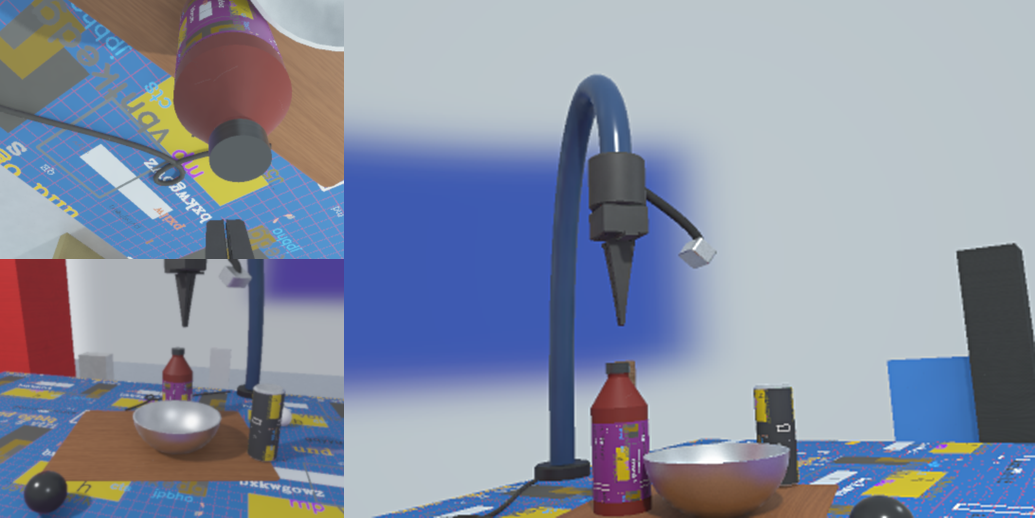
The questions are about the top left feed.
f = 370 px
The nearer to the camera, of the bottle at (229, 79) and the spot at pixel (264, 215), is the bottle at (229, 79).
The distance between the lens and the spot at pixel (108, 42) is three hundred thirty millimetres.
Depth comparison of the spot at pixel (184, 107) and the spot at pixel (30, 32): the farther is the spot at pixel (30, 32).
